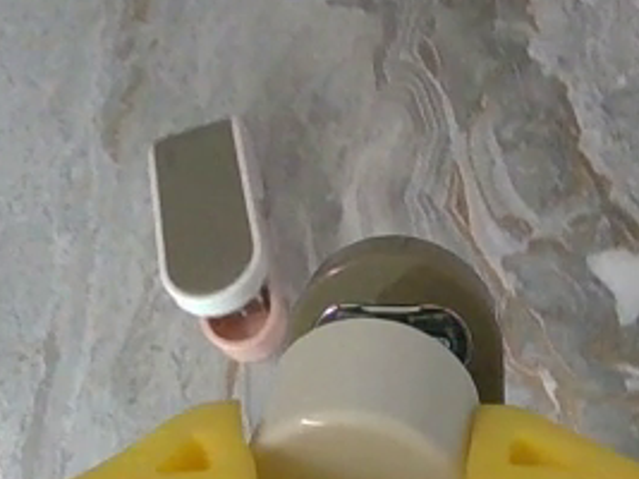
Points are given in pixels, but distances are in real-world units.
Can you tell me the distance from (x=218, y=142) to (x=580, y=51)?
0.391 ft

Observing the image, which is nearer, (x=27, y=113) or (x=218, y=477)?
(x=218, y=477)

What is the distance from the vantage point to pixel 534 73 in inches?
11.46

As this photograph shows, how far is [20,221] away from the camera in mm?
305

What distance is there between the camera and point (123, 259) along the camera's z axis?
0.960 feet

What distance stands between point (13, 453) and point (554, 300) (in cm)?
15.8

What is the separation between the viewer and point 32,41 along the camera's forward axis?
0.333 metres

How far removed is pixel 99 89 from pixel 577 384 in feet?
0.597

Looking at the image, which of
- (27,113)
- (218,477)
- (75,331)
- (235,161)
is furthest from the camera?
(27,113)

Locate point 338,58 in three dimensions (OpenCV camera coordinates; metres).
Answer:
(0.006, -0.060, 0.307)

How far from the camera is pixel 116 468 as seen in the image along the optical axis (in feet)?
0.273

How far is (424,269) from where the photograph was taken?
0.369 ft

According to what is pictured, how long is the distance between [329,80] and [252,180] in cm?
6.0

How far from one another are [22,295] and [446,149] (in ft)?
0.452

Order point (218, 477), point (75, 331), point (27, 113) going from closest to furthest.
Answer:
point (218, 477) < point (75, 331) < point (27, 113)

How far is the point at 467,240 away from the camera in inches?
10.81

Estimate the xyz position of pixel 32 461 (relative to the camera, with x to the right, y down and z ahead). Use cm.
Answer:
(-8.0, 6.1, 27.4)

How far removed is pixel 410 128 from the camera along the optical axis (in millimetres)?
292

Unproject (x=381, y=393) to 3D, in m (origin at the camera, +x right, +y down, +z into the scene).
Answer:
(0.006, 0.014, 0.087)

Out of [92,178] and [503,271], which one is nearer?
[503,271]

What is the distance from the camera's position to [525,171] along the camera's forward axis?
0.279m

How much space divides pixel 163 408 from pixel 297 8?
0.139m

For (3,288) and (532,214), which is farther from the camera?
(3,288)
